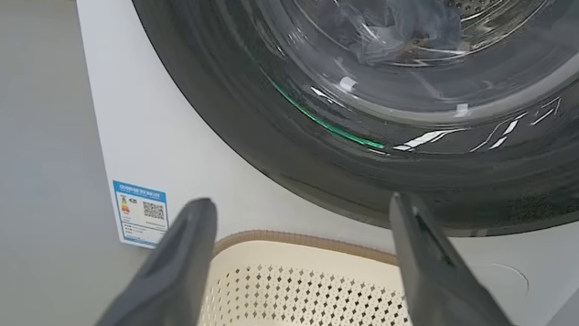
Could you tell me how far apart the washing machine at (134, 86) and pixel (151, 227) really are?
1. 13.8 cm 2. 20.9 cm 3. 9.1 cm 4. 31.6 cm
Answer:
2.
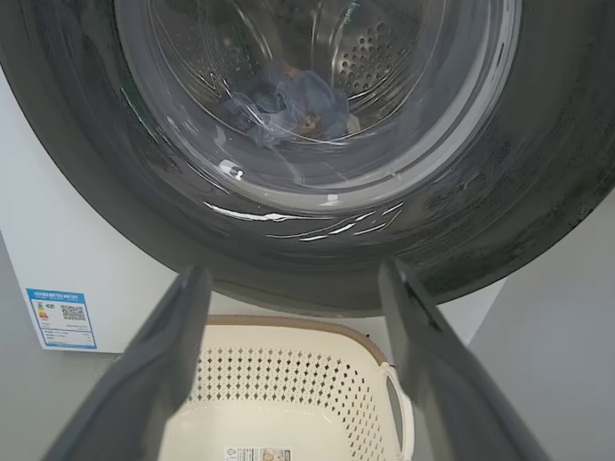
Could you tell me how far apart pixel (372, 349) and pixel (240, 425) really are?
1. 9.9 cm 2. 75.1 cm 3. 38.2 cm 4. 19.4 cm
Answer:
4.
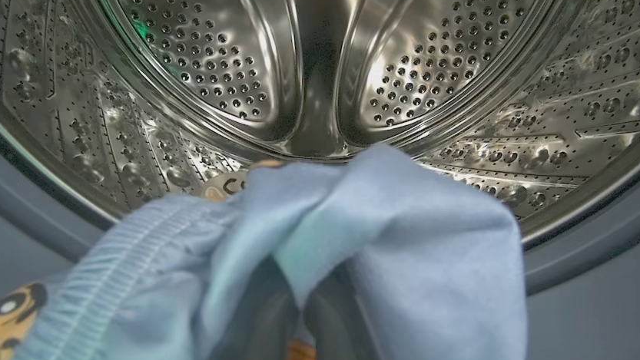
Could you tell me how far apart pixel (164, 37) and the steel drum at (312, 44) really are?
1. 16.6 cm 2. 11.7 cm
Answer:
1.
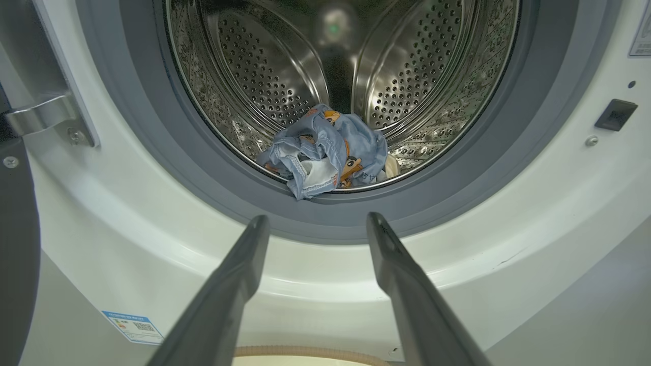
Could you tell me how far apart pixel (303, 89) and the grey rubber seal at (162, 147) really are?
1. 116.0 cm 2. 54.3 cm 3. 37.1 cm 4. 79.3 cm
Answer:
3.
